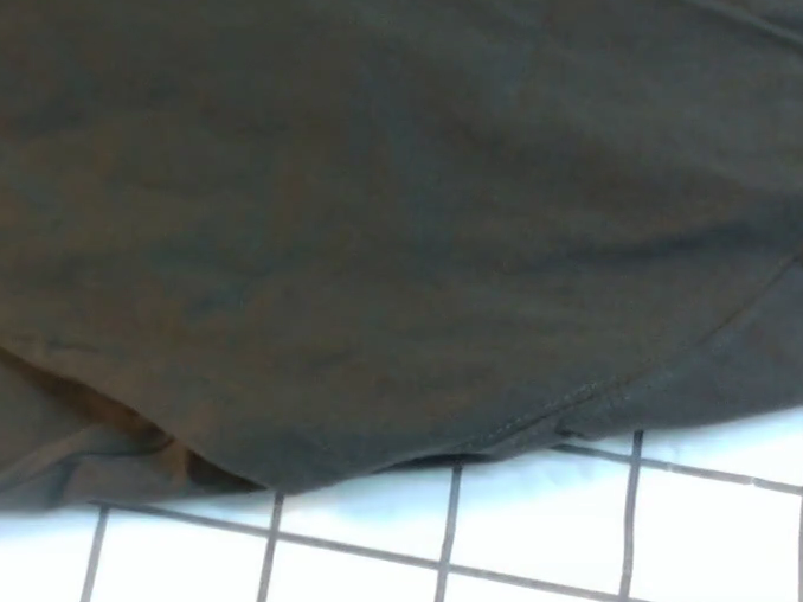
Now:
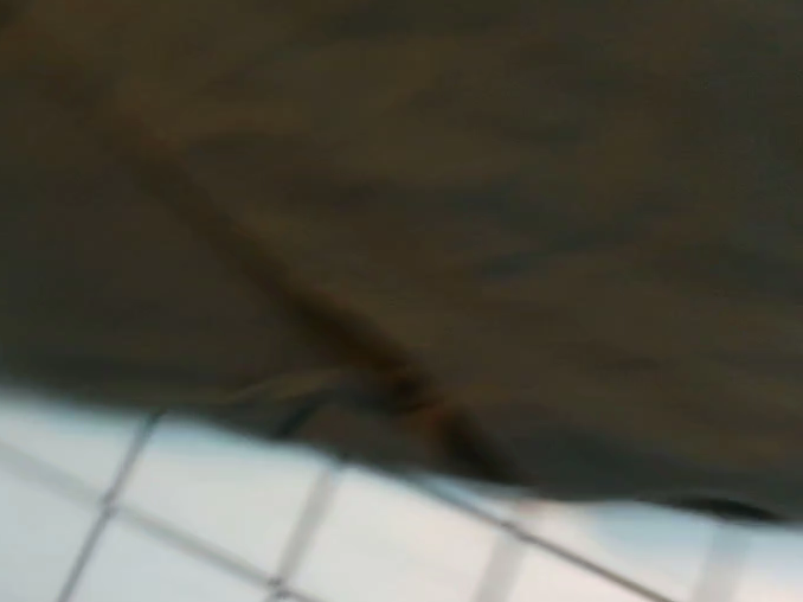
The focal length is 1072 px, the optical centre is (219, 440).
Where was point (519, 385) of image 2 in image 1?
[242, 404]
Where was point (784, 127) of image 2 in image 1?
[406, 133]
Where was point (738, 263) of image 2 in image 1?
[398, 254]
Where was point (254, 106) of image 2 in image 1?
out of view
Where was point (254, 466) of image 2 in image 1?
[28, 538]
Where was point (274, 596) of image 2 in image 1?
out of view
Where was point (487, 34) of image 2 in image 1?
[140, 121]
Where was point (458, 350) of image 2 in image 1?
[182, 388]
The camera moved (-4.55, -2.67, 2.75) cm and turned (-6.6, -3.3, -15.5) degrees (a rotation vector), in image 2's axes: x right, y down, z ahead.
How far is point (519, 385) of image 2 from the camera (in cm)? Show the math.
Same point in image 1: (242, 404)
Lens distortion: small
Corrected for the turn = (242, 404) rotated by (6.6, 3.3, 15.5) degrees = (329, 297)
Disparity in x = 329 - 519 = -190 px
Pixels from centre = 329 - 219 = 110 px
Depth = (focal length × move right - pixels from centre × move ahead) / disparity = (1072 × (-4.55) - 110 × 2.75) / (-190) = (-4877.6 - 302.5) / (-190) = -5180.1 / (-190) = 27.3 cm
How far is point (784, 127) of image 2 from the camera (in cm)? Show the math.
Same point in image 1: (406, 133)
Lens distortion: small
Corrected for the turn = (406, 133) rotated by (6.6, 3.3, 15.5) degrees = (575, 64)
Disparity in x = 575 - 784 = -209 px
Pixels from centre = 575 - 219 = 356 px
Depth = (focal length × move right - pixels from centre × move ahead) / disparity = (1072 × (-4.55) - 356 × 2.75) / (-209) = (-4877.6 - 979) / (-209) = -5856.6 / (-209) = 28.0 cm
